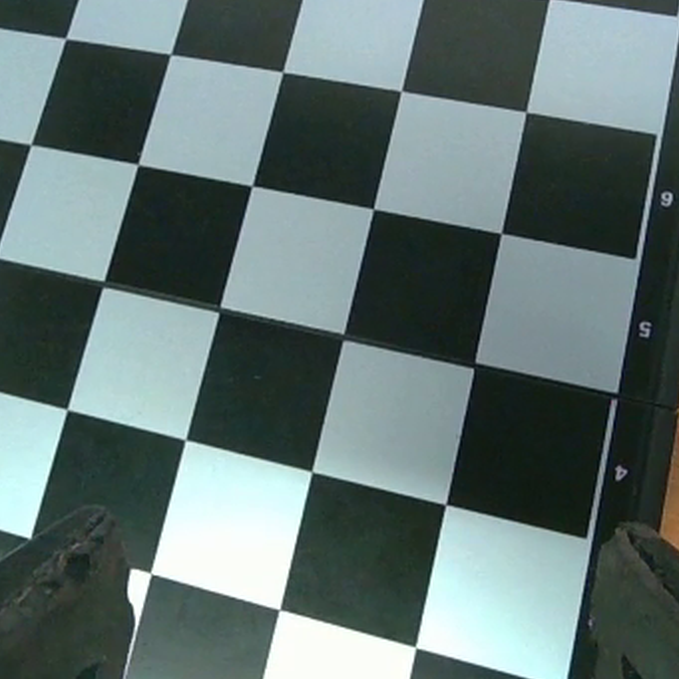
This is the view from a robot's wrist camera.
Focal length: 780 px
Operator: Please say if the board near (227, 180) is on the left or right of the tool.
Robot: Going by the photo, left.
Operator: Hand frame: the board's up/down offset from the tool axis?
Robot: Estimate: 0.2 inches up.
Operator: What forward advance puts the fingertips level with the board?
Robot: 4.7 inches along the approach axis.
